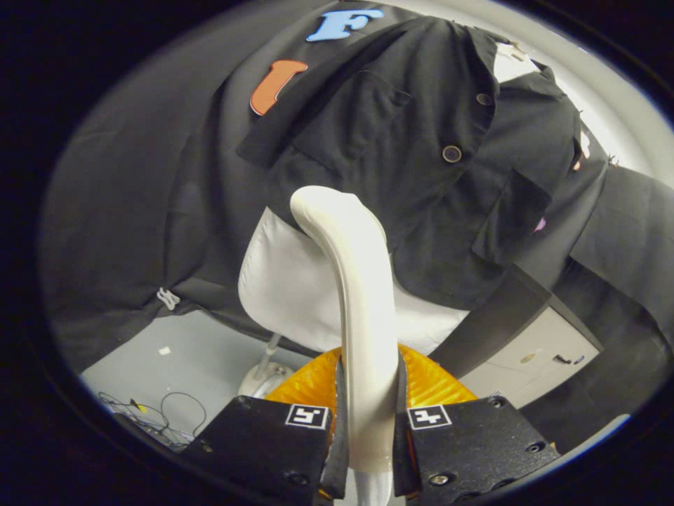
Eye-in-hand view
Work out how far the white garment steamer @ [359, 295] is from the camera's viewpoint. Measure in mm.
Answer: About 118 millimetres.
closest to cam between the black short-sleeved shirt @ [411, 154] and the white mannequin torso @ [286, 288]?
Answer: The black short-sleeved shirt.
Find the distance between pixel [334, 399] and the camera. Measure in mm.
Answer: About 77 millimetres.
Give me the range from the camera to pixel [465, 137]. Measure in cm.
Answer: About 20.8 centimetres.
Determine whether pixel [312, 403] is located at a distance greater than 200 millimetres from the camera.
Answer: No.
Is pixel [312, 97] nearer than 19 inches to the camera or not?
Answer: Yes.
